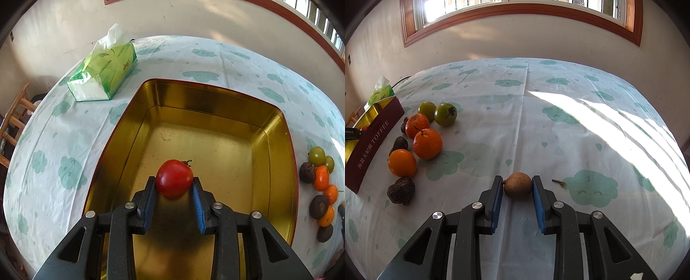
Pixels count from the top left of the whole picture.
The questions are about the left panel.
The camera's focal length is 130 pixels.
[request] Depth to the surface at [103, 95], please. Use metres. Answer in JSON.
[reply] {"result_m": 0.189}
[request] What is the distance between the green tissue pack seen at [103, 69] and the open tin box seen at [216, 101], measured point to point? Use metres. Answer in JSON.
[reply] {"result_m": 0.180}
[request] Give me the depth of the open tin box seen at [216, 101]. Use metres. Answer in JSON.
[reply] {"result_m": 0.147}
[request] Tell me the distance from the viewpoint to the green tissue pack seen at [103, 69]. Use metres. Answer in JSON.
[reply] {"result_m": 0.167}
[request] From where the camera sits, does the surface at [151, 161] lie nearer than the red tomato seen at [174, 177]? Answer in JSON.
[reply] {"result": false}
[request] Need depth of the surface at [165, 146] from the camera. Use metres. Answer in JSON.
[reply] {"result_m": 0.154}
